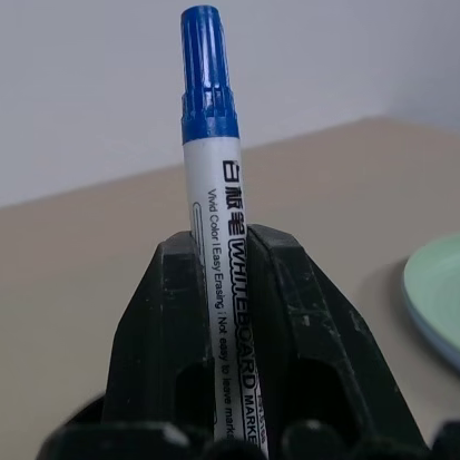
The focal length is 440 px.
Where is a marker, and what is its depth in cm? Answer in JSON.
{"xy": [209, 120], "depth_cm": 9.6}
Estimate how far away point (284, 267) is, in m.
0.08
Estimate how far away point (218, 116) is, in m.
0.10
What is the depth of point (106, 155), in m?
0.59
